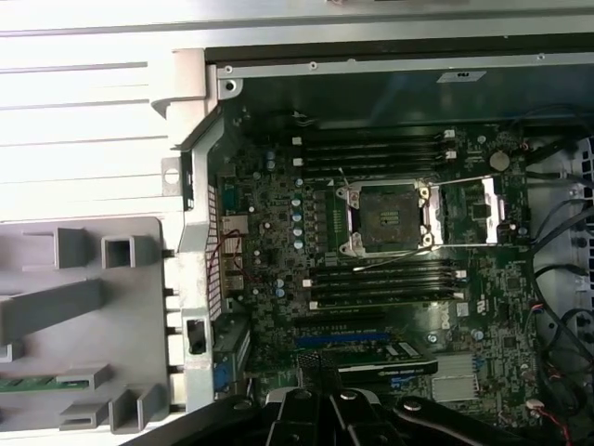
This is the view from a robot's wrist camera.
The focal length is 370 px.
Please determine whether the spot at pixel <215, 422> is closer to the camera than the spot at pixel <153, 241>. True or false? True.
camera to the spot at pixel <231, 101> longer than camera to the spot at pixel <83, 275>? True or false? False.
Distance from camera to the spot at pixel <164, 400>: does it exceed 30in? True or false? False.
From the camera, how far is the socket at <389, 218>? 14in.
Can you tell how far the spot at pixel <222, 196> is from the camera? 14in.
